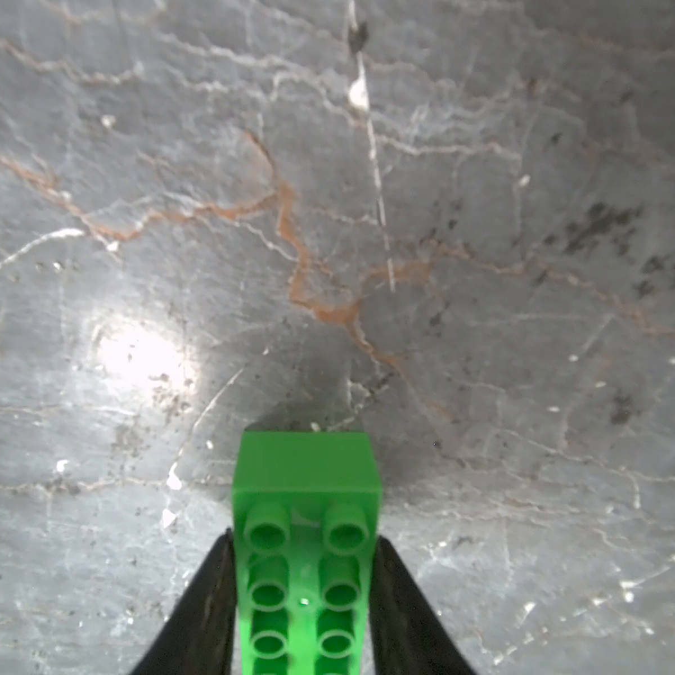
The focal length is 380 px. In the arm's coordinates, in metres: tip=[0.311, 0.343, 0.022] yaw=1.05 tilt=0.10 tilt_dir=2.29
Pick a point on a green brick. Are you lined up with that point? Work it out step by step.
Green brick: pixel (307, 481)
Spot straight below the gripper: (311, 555)
Gap right in the picture ≈ -0.001 m
Gap up in the picture ≈ 0.026 m
Picture right, in the arm's axes = (cos(yaw), sin(yaw)) = (cos(1.05), sin(1.05)) = (0.498, 0.867)
Picture up, in the arm's axes = (-sin(yaw), cos(yaw)) = (-0.867, 0.498)
Move = gap right · picture right + gap up · picture up = -0.001 · (0.498, 0.867) + 0.026 · (-0.867, 0.498) = (-0.023, 0.012) m
Goal = tip + move = (0.311, 0.343) + (-0.023, 0.012) = (0.288, 0.355) m
Length of the move = √((-0.023)² + 0.012²) = 0.026 m
Lined up (within 0.02 m)? 0.026 ≥ 0.02, so no
